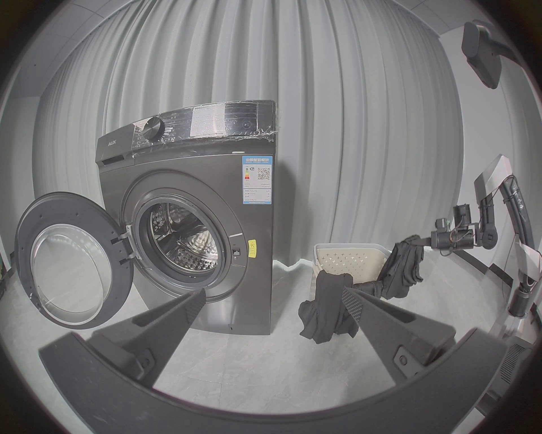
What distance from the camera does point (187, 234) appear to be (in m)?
0.703

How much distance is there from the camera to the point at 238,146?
11.69 inches

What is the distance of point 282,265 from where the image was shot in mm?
1061

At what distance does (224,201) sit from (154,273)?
41.0cm

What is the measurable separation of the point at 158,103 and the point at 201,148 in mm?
915

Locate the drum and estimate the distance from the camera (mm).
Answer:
(183, 237), 709 mm

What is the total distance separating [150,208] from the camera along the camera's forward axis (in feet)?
1.307

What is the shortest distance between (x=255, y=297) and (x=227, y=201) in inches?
12.84

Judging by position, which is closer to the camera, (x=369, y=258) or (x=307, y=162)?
(x=369, y=258)

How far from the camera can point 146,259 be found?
1.350 ft

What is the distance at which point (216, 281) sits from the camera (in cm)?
43.1

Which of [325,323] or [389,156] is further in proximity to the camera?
[389,156]

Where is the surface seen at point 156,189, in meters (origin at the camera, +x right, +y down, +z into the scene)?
(-0.314, -0.076, 0.338)

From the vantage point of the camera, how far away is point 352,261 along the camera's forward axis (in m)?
0.687

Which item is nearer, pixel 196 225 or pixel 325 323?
pixel 325 323

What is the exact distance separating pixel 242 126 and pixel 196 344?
82.8 centimetres

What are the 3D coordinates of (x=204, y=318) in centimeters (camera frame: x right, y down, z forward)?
(-27.1, 41.7, 49.8)

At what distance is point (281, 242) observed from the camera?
1.001 metres
